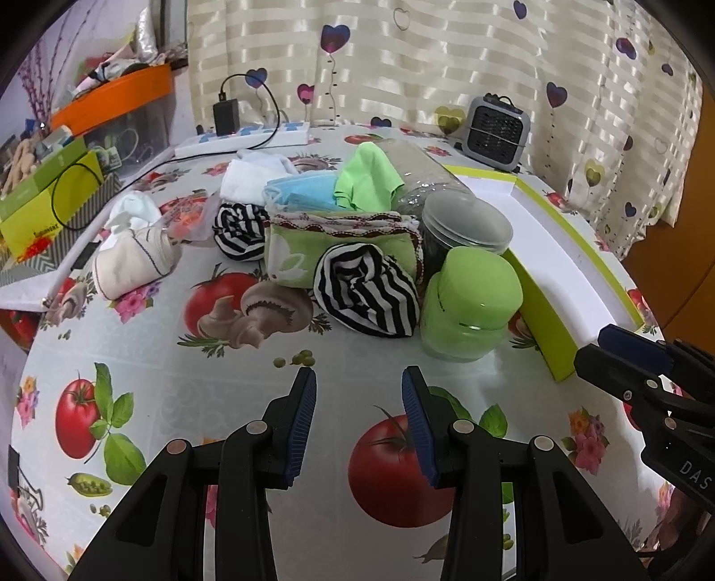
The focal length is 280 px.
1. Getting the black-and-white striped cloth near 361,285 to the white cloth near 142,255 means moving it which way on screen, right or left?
Left.
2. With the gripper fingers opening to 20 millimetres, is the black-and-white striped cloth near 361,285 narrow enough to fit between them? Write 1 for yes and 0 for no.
0
